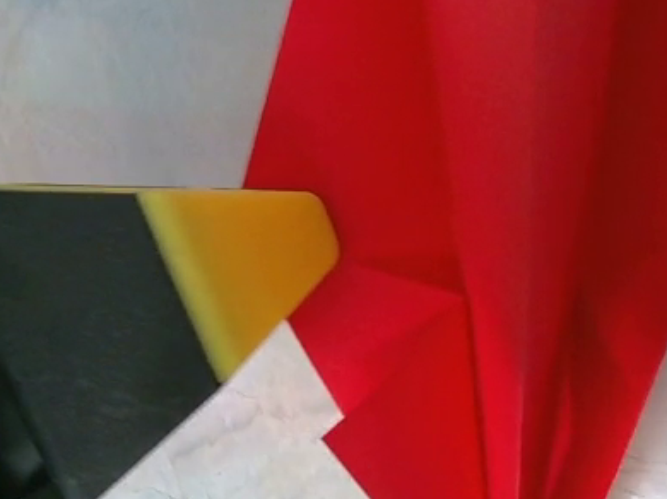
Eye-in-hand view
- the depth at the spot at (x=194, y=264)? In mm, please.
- around 116 millimetres
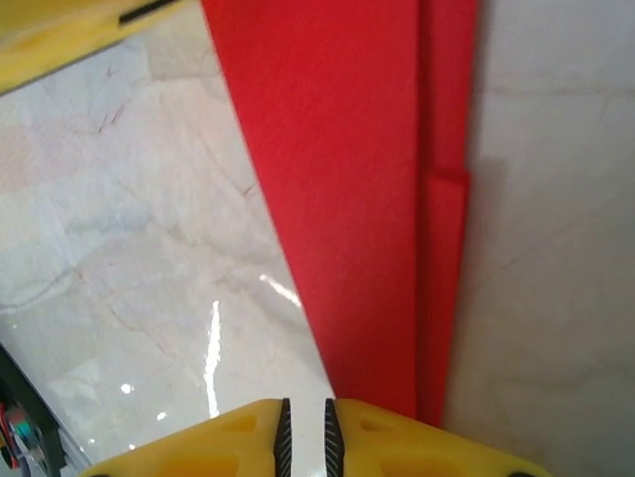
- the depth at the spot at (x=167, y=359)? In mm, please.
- around 150 millimetres
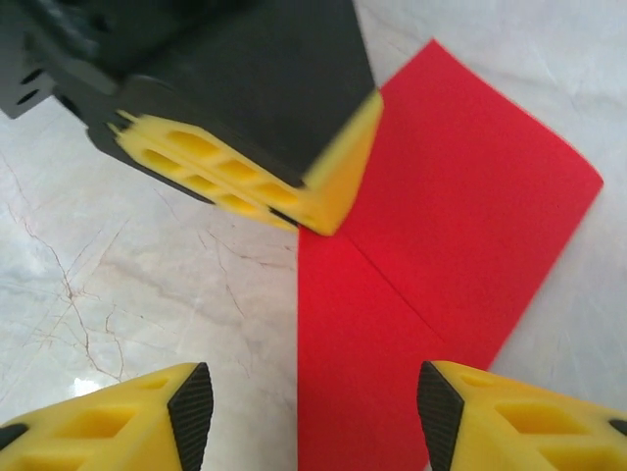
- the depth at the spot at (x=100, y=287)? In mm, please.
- around 155 millimetres
